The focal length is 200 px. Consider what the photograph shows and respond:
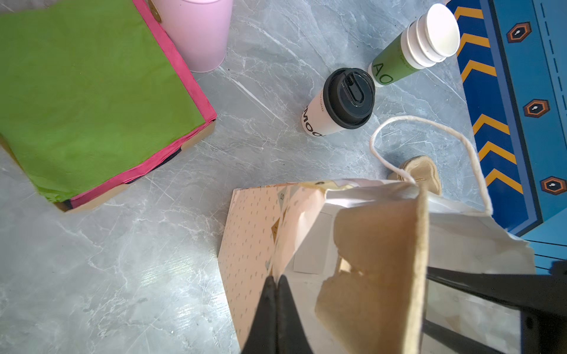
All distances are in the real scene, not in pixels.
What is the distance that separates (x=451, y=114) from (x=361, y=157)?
363 millimetres

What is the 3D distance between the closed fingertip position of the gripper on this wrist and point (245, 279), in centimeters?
10.0

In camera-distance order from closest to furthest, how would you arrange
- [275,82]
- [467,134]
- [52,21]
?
[52,21] → [275,82] → [467,134]

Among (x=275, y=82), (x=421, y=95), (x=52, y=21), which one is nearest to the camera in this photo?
(x=52, y=21)

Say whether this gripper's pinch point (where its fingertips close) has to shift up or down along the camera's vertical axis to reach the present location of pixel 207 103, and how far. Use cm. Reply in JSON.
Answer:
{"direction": "up", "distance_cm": 14.4}

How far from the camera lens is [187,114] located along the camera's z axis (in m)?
0.277

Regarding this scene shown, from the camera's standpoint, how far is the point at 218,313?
323 mm

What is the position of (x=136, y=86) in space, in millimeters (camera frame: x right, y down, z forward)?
(-187, -108, 266)

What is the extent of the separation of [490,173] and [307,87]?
679mm

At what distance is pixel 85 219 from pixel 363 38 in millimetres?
634

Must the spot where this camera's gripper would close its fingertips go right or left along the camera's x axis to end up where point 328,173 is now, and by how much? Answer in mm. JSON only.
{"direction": "right", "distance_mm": 109}

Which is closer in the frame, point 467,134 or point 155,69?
point 155,69

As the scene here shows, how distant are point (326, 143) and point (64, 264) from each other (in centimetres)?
45.1

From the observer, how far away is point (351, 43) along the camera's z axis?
465 mm

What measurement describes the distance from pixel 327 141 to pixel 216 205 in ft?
0.835

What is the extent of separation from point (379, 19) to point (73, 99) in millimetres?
639

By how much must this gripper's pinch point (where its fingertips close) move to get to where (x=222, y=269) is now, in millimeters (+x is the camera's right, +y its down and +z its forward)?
(-76, 76, 186)

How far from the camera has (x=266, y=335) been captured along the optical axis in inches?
2.42

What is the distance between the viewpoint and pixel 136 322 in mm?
286

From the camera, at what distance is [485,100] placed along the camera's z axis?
2.021 ft

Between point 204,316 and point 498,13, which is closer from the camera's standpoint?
point 204,316

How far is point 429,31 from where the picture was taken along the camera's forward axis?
0.338 meters

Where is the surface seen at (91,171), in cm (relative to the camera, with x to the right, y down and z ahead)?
(-22.6, -0.2, 24.4)

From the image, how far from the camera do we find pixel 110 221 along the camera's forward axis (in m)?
0.285

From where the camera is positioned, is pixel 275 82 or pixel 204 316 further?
pixel 275 82

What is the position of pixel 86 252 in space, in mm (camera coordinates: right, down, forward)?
(-260, 102, 273)

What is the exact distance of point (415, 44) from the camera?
0.359 metres
